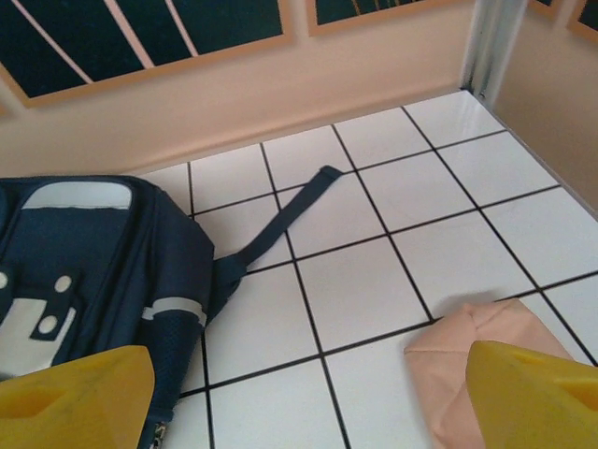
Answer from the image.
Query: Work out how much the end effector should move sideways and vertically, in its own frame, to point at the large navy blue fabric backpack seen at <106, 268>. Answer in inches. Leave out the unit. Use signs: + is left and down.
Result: [6.4, 3.7]
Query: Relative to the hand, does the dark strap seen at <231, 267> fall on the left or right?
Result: left
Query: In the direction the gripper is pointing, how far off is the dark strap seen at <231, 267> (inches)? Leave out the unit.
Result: 9.1
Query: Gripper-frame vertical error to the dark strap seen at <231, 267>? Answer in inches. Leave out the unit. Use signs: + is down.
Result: 4.7
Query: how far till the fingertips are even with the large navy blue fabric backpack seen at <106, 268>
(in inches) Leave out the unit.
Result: 7.5
